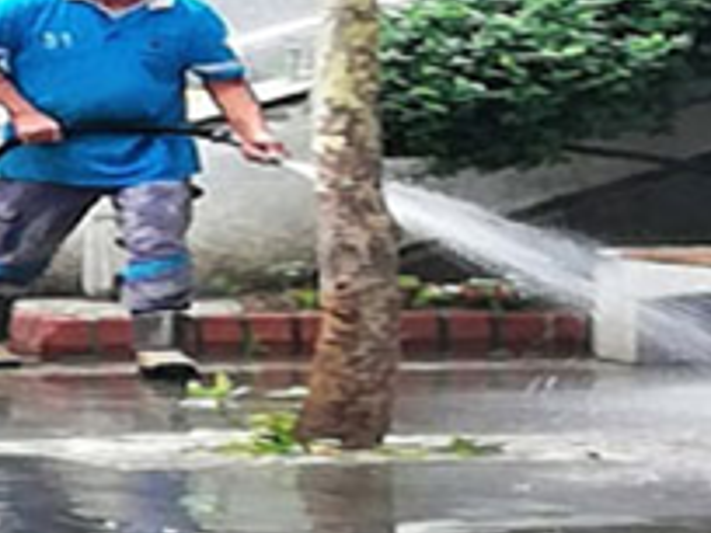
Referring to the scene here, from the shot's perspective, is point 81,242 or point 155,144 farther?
point 81,242

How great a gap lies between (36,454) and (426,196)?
6.77 metres

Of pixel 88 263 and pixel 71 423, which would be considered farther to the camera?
pixel 88 263

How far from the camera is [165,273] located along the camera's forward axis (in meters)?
18.5

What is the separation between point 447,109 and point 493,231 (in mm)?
1565

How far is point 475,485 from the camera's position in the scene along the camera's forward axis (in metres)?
15.2

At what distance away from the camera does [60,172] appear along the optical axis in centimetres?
1860

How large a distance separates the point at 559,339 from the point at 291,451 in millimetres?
5955

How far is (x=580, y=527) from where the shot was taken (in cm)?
1403

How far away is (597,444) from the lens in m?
16.9

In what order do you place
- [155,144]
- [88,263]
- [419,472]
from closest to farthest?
[419,472] → [155,144] → [88,263]

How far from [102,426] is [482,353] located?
476 cm

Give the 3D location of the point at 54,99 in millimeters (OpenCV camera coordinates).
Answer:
(-1154, -640, 18275)

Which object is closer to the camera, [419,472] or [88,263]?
[419,472]

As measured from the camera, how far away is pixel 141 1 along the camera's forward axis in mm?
18226

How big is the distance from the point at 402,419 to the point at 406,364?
327cm

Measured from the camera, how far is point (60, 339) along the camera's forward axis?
2048 cm

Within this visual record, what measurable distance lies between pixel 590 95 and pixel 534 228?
1653 mm

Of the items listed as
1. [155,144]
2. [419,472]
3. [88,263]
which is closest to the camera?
[419,472]

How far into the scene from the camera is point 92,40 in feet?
59.6

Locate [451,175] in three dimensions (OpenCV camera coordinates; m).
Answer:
(0.45, -0.42, 22.15)

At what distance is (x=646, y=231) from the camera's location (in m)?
23.4

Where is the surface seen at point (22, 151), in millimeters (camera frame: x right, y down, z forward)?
(-1299, -449, 18636)
